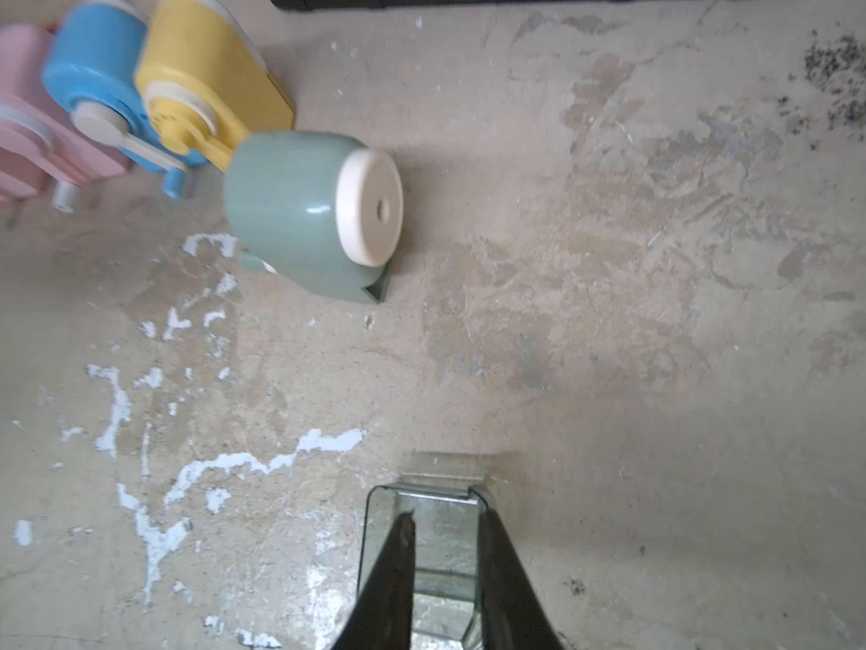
> Along the approach vector, what's the offset from the TCP to the tray at (425, 507)? Answer in a sentence.
Counting only the direction the gripper points, the tray at (425, 507) is ahead of the jaw tips by 6.5 cm.
> Which side of the fingers is the green pencil sharpener at (307, 208) on, and how far over? Answer in a sentence.
The lateral move that lines the hand up with the green pencil sharpener at (307, 208) is 5.7 cm to the left.
> Check the wrist cam and decide if the hand goes up or down to aim at the green pencil sharpener at (307, 208). Answer in a sentence.
In the camera picture, the jaws need to travel toward the green pencil sharpener at (307, 208) by going up.
